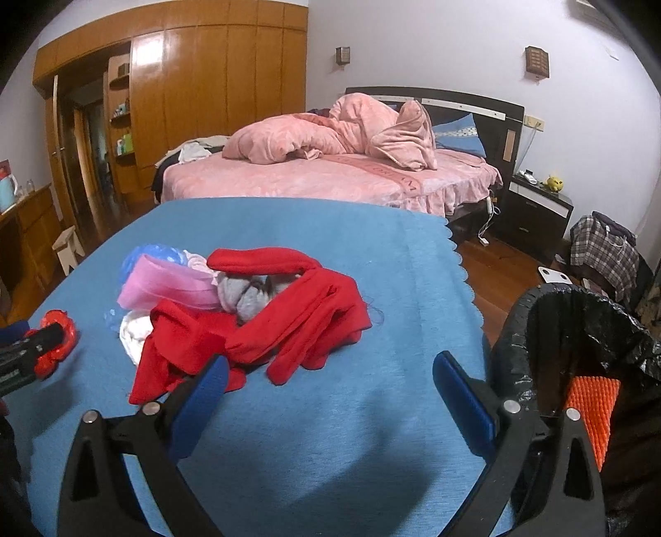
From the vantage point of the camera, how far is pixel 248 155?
1.010m

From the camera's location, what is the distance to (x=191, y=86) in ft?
6.293

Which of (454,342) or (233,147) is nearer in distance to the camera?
(454,342)

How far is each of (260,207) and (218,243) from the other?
12.3 centimetres

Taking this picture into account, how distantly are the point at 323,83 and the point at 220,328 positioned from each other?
3.615m

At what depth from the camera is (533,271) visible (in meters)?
1.223

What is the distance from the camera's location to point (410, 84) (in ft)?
5.948

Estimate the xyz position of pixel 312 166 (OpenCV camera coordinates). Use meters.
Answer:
(-0.068, -0.439, 0.902)

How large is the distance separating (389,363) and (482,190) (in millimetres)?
1537

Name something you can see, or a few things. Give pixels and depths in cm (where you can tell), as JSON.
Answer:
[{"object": "black liner", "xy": [578, 326]}, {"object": "pink bed", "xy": [331, 178], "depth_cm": 77.9}, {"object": "wooden wardrobe", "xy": [207, 83], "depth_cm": 201.7}, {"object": "grey cloth", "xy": [244, 298], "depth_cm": 17.5}, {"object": "nightstand", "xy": [537, 207], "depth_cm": 119.8}]

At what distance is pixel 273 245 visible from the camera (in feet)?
1.021

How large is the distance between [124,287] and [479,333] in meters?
0.291

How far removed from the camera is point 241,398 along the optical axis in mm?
151

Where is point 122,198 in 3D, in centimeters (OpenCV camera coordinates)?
(-252.3, -99.9, 217.2)

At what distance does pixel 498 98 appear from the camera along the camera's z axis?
1.281 metres

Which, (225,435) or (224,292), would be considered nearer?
(225,435)

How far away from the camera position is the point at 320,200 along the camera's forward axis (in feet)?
1.411

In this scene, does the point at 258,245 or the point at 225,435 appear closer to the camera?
the point at 225,435
